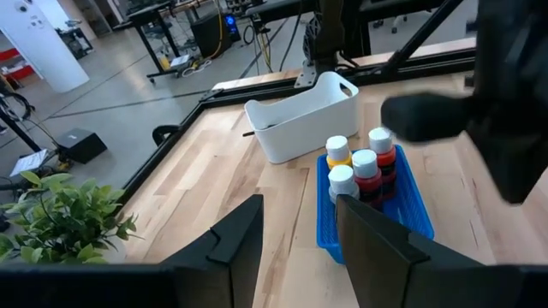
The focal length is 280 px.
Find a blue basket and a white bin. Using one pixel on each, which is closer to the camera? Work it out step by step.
Blue basket: pixel (404, 209), depth ≈ 33.5 cm
White bin: pixel (294, 123), depth ≈ 45.9 cm
Depths: 33.5 < 45.9
Closer: blue basket
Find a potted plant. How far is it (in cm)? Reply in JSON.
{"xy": [67, 221], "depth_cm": 34.6}
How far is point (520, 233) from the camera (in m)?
0.29
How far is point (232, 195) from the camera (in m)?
0.48
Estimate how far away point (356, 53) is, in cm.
110.0
